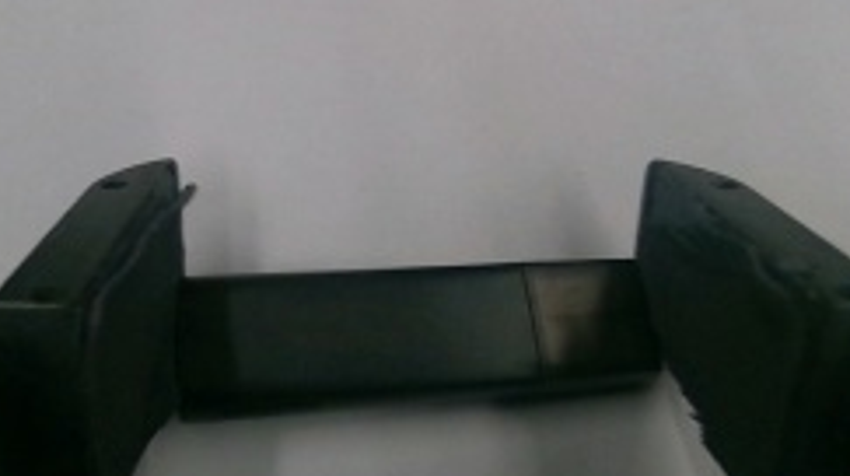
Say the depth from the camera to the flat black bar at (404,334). about 8.6 cm
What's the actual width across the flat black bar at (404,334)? about 1.5 cm
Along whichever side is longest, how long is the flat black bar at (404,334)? about 5.4 cm
